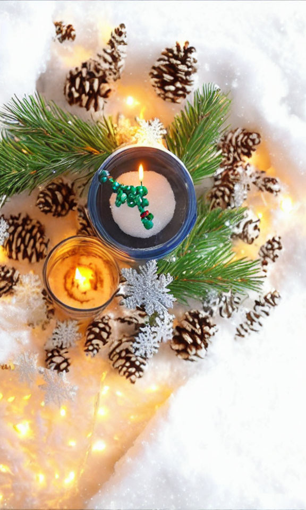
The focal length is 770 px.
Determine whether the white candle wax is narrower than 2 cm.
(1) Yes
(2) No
(2)
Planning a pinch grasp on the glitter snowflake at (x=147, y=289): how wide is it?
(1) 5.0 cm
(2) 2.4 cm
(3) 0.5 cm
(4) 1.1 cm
(1)
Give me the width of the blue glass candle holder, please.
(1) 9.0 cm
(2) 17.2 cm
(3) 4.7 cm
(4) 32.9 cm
(1)
